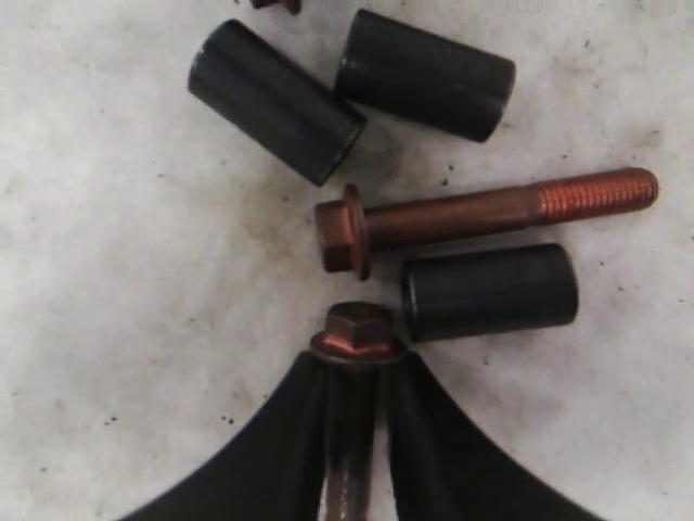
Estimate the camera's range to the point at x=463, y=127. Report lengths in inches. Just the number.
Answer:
4.3
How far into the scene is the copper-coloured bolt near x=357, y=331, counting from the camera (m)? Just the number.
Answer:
0.107
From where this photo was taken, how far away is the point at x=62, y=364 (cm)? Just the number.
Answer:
12.0
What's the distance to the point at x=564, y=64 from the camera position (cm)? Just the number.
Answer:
12.0
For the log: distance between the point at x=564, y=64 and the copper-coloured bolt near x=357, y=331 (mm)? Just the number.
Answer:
75
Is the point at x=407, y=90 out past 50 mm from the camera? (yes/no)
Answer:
yes
